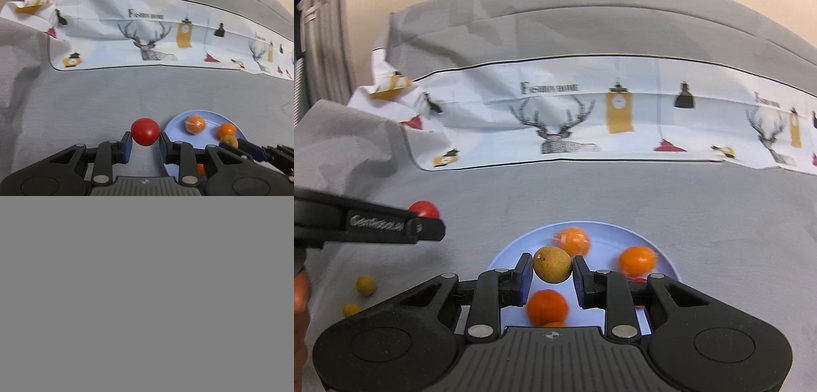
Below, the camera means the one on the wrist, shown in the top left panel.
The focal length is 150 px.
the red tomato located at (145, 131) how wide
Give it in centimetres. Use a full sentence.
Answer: The breadth of the red tomato located at (145, 131) is about 2.9 centimetres.
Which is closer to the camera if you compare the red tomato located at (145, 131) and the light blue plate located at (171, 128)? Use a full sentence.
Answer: Between the red tomato located at (145, 131) and the light blue plate located at (171, 128), the one that comes first in depth is the red tomato.
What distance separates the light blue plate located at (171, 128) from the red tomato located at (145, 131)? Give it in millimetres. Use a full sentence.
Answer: Going straight from the light blue plate located at (171, 128) to the red tomato located at (145, 131) covers 143 millimetres.
